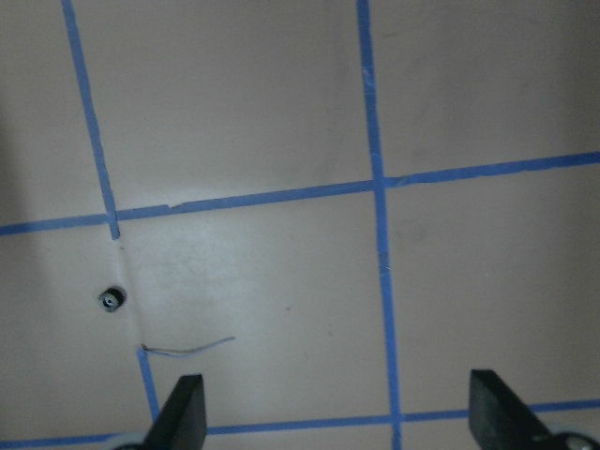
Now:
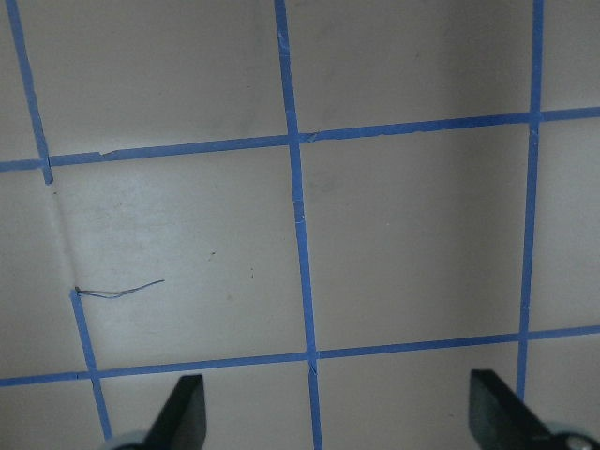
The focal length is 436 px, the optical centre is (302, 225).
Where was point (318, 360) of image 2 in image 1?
[403, 423]
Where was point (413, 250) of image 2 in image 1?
[515, 305]
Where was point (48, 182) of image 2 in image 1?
[115, 237]
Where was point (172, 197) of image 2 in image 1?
[245, 250]
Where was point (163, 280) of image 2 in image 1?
[234, 338]
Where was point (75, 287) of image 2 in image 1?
[142, 345]
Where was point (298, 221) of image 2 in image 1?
[383, 274]
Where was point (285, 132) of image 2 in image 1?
[369, 177]
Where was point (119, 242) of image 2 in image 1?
[188, 298]
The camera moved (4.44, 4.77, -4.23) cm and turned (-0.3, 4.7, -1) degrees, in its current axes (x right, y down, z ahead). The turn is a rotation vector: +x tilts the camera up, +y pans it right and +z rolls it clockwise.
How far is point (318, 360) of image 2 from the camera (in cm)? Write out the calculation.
Match in image 1: (403, 423)
Lens distortion: small
Corrected for the turn = (403, 423) rotated by (0.3, -4.7, 1) degrees = (362, 419)
Disparity in y = 419 - 360 = 59 px
Pixels from centre = 419 - 225 = 194 px
Depth = (focal length * move down - pixels from centre * move ahead) / disparity = (436 * 4.77 - 194 * (-4.23)) / 59 = (2079.72 - (-820.62)) / 59 = 2900.34 / 59 = 49.2 cm
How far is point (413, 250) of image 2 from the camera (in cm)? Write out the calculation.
Match in image 1: (515, 305)
Lens distortion: small
Corrected for the turn = (515, 305) rotated by (0.3, -4.7, 1) degrees = (471, 303)
Disparity in x = 471 - 413 = 58 px
Pixels from centre = 471 - 302 = 169 px
Depth = (focal length * move right - pixels from centre * move ahead) / disparity = (436 * 4.44 - 169 * (-4.23)) / 58 = (1935.84 - (-714.87)) / 58 = 2650.71 / 58 = 45.7 cm
